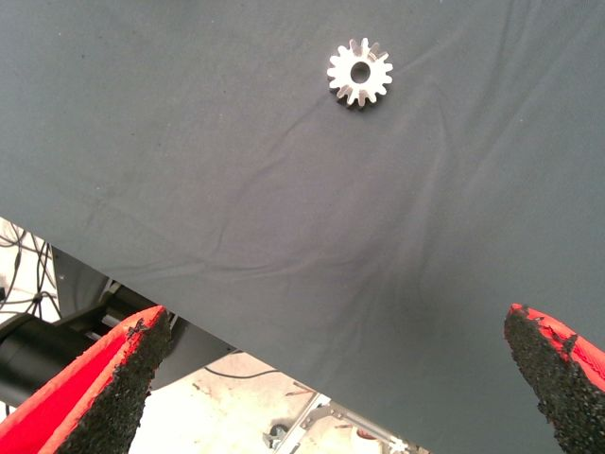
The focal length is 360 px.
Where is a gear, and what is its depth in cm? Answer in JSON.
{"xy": [357, 71], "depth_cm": 29.7}
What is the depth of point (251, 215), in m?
0.346
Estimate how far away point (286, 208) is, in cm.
34.3
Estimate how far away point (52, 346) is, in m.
0.570
